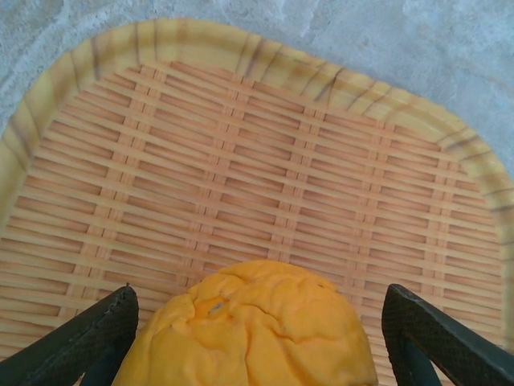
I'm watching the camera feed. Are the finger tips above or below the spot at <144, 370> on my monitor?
above

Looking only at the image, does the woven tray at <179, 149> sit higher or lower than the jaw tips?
higher

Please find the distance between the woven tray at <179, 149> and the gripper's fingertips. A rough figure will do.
roughly 6 cm

